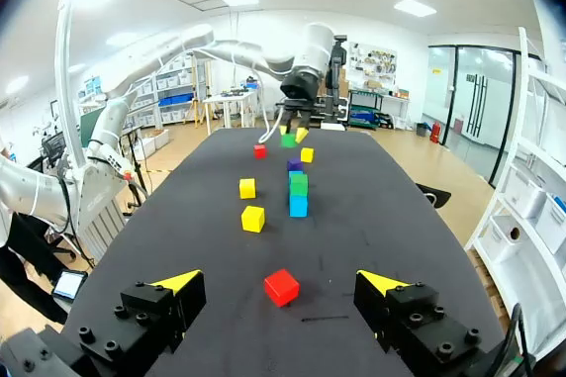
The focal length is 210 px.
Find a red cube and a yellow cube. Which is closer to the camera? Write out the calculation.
Red cube: pixel (282, 287), depth ≈ 22.6 cm
Yellow cube: pixel (253, 217), depth ≈ 33.2 cm
Comparison: 22.6 < 33.2
Closer to the camera: red cube
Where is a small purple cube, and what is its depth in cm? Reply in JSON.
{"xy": [295, 165], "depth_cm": 50.5}
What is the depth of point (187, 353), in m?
0.17
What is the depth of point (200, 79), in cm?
369.0
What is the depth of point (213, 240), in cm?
32.4
